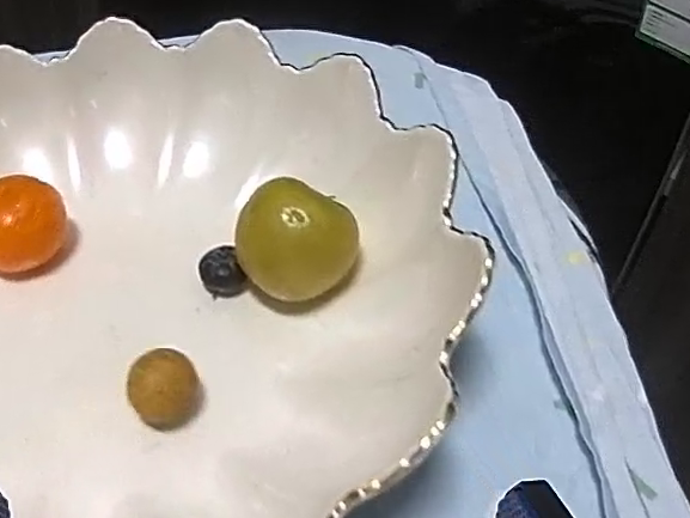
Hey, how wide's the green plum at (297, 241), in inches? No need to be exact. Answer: Approx. 2 inches
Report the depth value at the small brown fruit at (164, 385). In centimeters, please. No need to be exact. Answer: Approx. 25 centimeters
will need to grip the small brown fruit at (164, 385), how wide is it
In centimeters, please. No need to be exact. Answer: Approx. 3 centimeters
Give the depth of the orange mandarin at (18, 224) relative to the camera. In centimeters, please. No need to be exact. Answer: Approx. 30 centimeters
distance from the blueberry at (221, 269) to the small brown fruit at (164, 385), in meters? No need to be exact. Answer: Approx. 0.07 meters
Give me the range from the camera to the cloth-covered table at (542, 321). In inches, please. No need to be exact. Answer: Approx. 11 inches
